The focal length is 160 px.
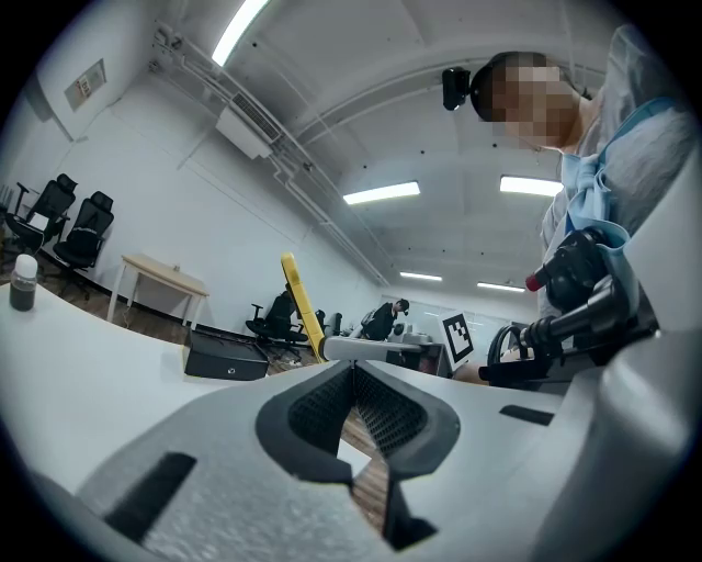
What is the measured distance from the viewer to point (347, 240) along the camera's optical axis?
3.849m

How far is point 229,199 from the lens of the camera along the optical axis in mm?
2250

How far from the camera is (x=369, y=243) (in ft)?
17.391

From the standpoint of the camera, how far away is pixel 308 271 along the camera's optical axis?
383.5 centimetres

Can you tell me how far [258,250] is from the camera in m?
2.839

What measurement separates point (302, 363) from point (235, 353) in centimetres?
280.0

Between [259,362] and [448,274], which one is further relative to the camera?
[448,274]

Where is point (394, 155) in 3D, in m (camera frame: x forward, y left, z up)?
(2.319, -0.696, 2.098)

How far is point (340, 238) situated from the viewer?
13.121 feet

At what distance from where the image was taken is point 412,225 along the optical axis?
3936 mm

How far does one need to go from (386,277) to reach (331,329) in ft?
9.829

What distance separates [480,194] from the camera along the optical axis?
234.0 cm

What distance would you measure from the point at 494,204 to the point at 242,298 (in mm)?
4982

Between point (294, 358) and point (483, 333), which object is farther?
point (483, 333)

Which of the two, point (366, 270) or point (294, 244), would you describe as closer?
point (294, 244)

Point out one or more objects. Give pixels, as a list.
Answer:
- knife (302, 306)

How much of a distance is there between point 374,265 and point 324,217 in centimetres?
291.0

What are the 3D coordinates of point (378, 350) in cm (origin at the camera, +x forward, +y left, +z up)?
(16.8, -2.8, -7.4)
